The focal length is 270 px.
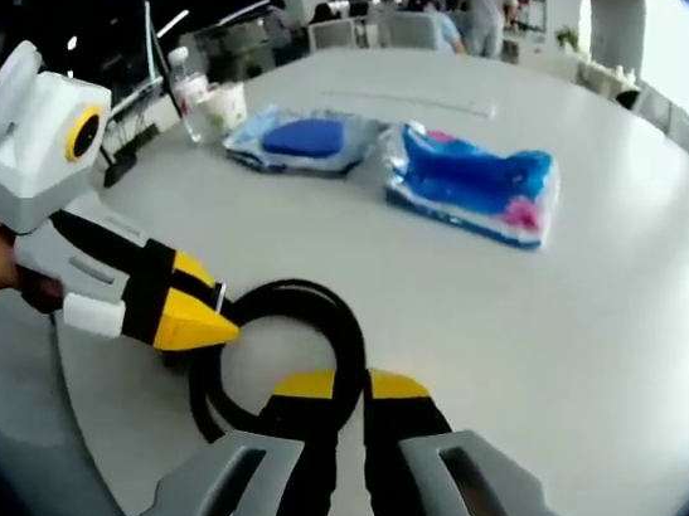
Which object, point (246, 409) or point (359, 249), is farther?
point (359, 249)

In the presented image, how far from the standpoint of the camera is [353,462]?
9.9cm

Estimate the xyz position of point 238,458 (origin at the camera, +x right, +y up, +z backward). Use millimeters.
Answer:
(-26, -50, -49)

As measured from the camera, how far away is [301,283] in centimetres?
16.2

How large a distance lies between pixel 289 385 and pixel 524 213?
0.190m

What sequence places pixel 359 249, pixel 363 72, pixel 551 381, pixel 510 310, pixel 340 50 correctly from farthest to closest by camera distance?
1. pixel 340 50
2. pixel 363 72
3. pixel 359 249
4. pixel 510 310
5. pixel 551 381

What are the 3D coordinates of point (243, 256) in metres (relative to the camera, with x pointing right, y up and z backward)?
(-0.077, 0.001, -0.194)

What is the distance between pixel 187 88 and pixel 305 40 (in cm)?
273.1

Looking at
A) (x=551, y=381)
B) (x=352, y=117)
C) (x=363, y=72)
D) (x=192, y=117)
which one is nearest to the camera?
(x=551, y=381)

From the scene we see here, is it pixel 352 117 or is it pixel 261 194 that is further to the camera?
pixel 352 117

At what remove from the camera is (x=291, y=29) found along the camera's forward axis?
7.268 ft

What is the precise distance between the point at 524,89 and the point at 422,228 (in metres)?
0.497

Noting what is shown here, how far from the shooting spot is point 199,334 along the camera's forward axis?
116mm

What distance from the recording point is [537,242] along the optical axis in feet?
0.497

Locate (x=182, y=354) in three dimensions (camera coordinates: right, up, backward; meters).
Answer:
(-0.109, -0.065, -0.147)

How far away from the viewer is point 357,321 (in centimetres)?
14.0

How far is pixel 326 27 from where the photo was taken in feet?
5.981

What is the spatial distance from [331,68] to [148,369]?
0.742 m

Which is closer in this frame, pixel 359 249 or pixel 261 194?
pixel 359 249

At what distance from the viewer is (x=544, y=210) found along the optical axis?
0.524ft

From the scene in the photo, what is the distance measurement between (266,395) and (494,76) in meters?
0.711

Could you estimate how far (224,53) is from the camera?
3.381 m

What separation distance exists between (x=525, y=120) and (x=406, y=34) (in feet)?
5.511
